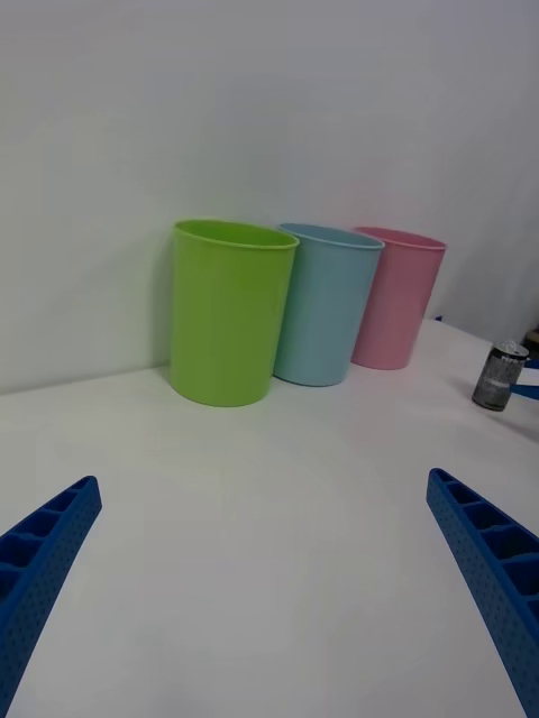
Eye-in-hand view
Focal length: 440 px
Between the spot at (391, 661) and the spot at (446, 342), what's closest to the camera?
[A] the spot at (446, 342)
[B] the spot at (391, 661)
[B]

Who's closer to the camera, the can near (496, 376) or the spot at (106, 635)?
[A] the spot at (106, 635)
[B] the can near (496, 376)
[A]

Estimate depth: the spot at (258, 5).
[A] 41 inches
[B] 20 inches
[B]

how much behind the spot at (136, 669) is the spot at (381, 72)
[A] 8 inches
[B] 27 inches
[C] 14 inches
[C]

